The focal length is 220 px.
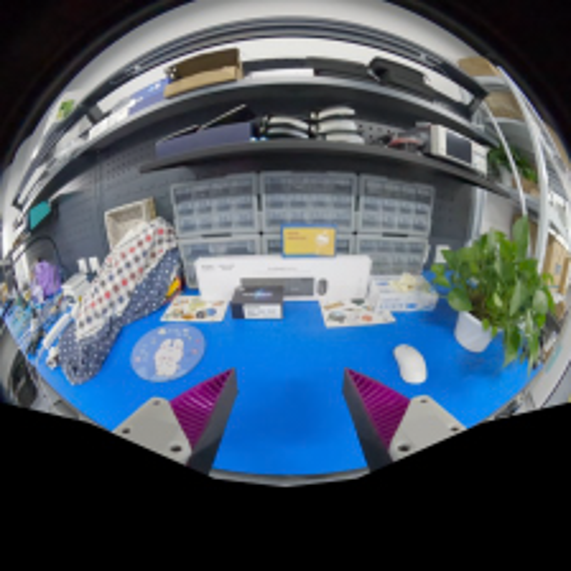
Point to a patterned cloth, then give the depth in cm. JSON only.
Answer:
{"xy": [113, 276], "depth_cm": 52.7}

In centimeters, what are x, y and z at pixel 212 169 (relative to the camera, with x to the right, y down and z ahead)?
(-26.7, -42.1, 70.6)

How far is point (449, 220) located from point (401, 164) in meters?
0.357

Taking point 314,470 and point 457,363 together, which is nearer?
point 314,470

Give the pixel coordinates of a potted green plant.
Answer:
(500,281)

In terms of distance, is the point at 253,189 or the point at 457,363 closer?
the point at 457,363

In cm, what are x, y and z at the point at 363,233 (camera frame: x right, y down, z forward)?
(23.9, -16.0, 65.1)

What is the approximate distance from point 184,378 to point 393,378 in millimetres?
448

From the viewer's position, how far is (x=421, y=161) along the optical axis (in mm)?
408

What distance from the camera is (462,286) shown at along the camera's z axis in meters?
0.418

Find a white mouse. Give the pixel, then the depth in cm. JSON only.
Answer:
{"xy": [411, 363], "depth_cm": 39.2}

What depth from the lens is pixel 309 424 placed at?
0.330 meters

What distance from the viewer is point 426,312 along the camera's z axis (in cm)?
59.9

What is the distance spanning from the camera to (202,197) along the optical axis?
611mm

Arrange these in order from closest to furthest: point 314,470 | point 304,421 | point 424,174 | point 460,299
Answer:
point 314,470
point 304,421
point 460,299
point 424,174

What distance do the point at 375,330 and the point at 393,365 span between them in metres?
0.131

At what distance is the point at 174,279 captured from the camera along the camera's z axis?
0.700m

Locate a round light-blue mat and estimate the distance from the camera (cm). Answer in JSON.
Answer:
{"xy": [169, 353], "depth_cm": 47.5}

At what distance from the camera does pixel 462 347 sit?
44.0 centimetres

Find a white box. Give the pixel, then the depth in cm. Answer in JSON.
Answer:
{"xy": [281, 276], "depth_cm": 65.1}

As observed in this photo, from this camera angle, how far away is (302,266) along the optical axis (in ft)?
2.083

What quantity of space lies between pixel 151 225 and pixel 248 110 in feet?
1.610
